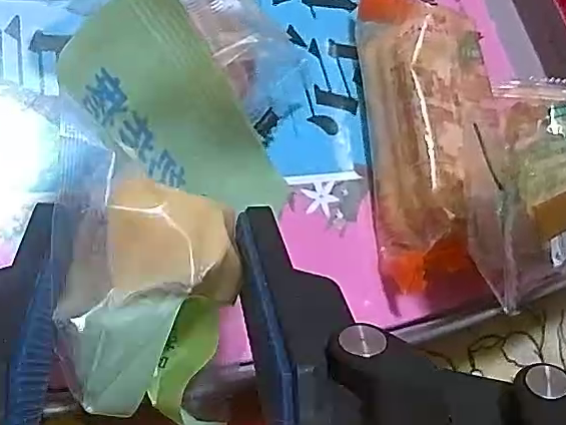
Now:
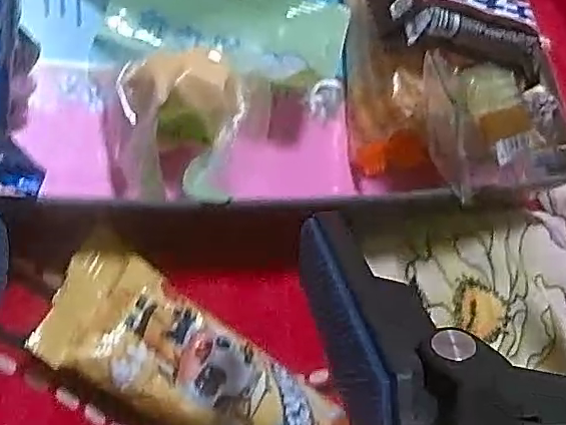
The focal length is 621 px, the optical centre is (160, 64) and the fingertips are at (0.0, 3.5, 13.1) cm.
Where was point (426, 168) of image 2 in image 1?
[470, 277]
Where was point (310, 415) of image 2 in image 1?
out of view
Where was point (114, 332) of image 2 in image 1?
out of view
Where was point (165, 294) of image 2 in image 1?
out of view
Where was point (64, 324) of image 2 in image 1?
out of view
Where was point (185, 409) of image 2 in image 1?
out of view
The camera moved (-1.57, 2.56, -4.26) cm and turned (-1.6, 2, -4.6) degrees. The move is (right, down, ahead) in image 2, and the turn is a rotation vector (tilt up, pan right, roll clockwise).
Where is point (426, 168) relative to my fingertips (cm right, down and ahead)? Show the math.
In image 1: (470, 277)
Lens distortion: too large to triangulate
Depth ≈ 21.0 cm
Right of the camera ≈ 9.7 cm
Down from the camera ≈ 3.8 cm
Offset = (right, down, depth) - fingertips = (9.7, 3.8, 21.0) - (0.0, 3.5, 13.1) = (9.7, 0.3, 7.9) cm
Between the fingers? no
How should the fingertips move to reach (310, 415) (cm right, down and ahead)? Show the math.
In image 1: out of view, so can't triangulate
Depth ≈ 14.4 cm
Right of the camera ≈ 4.0 cm
Down from the camera ≈ 9.4 cm
Offset = (right, down, depth) - fingertips = (4.0, 9.4, 14.4) - (0.0, 3.5, 13.1) = (4.0, 5.9, 1.3) cm
Between the fingers? no
